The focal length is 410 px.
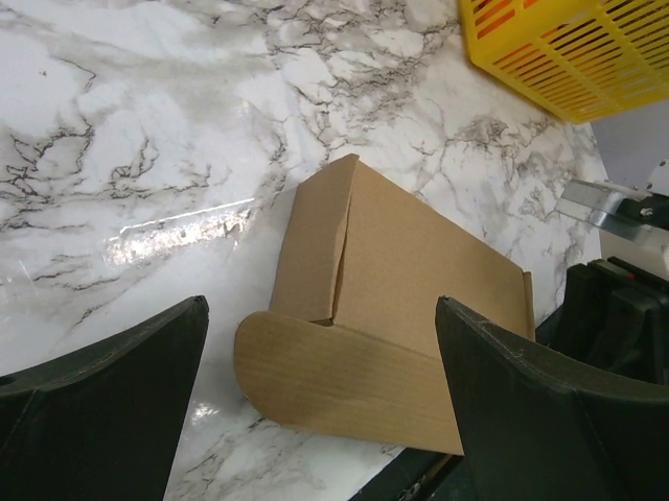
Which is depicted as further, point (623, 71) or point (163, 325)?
point (623, 71)

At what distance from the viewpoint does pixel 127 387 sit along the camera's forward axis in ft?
0.307

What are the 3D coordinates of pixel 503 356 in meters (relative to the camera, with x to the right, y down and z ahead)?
(0.036, 0.022, 0.090)

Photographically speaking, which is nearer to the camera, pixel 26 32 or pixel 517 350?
pixel 517 350

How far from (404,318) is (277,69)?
174 mm

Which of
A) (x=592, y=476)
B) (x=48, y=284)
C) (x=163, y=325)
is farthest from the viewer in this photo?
(x=48, y=284)

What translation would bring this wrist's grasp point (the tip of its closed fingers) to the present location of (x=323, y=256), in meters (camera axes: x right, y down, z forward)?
(0.000, -0.018, 0.050)

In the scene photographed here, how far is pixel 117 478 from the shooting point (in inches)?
3.55

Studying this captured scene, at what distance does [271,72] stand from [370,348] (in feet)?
0.588

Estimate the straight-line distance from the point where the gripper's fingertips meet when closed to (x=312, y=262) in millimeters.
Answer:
58

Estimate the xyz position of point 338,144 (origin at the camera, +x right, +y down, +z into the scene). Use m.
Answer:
(0.001, -0.076, 0.280)

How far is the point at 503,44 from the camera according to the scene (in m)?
0.382

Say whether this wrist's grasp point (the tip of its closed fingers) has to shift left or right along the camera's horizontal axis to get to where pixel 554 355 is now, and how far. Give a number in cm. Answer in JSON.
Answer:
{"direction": "right", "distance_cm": 5.5}

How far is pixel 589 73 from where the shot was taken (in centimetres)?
42.8

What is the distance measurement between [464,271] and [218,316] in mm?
152

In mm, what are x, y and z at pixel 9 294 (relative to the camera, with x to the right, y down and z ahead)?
(-124, 15, 154)

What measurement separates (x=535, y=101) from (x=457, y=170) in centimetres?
21.4

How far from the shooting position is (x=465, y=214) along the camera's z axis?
363 mm

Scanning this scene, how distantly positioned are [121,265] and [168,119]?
7.9 cm

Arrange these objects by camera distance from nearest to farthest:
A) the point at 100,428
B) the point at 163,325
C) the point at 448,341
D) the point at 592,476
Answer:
the point at 592,476 < the point at 100,428 < the point at 163,325 < the point at 448,341

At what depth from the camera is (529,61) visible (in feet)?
1.332

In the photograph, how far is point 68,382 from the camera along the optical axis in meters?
0.074

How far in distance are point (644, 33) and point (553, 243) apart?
0.703 feet

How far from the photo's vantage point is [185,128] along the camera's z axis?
212mm

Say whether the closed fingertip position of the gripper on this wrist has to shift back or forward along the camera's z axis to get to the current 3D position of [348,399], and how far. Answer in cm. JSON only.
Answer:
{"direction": "forward", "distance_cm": 4.3}

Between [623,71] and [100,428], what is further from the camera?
[623,71]

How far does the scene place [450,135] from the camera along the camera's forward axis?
37.2cm
